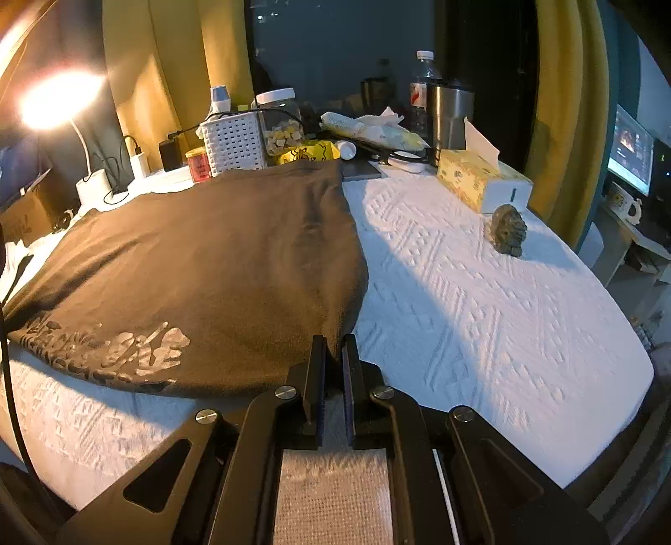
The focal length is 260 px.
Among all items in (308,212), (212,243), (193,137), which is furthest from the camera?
(193,137)

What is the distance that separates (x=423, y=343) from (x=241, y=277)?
0.465 feet

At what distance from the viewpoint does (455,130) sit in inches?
13.64

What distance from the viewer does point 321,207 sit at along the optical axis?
27.4 centimetres

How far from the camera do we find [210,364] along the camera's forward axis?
0.442 ft

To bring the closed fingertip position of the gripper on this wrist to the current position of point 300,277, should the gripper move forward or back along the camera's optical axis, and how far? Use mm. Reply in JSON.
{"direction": "forward", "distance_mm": 52}

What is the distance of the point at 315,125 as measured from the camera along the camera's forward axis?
16.06 inches

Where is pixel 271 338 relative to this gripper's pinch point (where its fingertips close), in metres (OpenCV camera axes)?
(-0.037, 0.001, 0.017)

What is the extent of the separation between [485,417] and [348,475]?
0.084 metres

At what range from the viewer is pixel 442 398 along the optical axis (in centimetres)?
12.9

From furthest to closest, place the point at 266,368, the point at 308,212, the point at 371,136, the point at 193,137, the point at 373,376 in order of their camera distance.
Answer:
the point at 193,137, the point at 371,136, the point at 308,212, the point at 266,368, the point at 373,376

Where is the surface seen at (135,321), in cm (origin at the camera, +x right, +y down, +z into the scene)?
(-16.3, 3.9, 16.6)

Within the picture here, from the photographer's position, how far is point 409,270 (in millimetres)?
212

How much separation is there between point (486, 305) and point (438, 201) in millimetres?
174

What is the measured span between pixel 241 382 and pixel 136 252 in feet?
0.755

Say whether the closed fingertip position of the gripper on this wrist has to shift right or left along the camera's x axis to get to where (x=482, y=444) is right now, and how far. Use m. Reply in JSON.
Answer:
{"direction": "right", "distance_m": 0.039}

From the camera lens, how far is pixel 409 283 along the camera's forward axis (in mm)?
200

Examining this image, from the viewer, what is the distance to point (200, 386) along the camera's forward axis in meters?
0.122

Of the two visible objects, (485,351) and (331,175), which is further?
(331,175)

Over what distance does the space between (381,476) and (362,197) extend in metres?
0.298

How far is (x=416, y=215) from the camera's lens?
27.8 cm

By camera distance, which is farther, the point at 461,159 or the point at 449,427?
the point at 461,159

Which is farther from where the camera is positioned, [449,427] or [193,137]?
[193,137]

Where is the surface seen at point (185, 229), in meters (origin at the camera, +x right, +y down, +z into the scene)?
(-0.170, -0.051, 0.262)

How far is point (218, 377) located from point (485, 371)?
0.162 m

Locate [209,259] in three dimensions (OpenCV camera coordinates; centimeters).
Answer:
(-11.1, -1.3, 21.6)

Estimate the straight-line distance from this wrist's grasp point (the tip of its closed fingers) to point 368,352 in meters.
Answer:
0.038
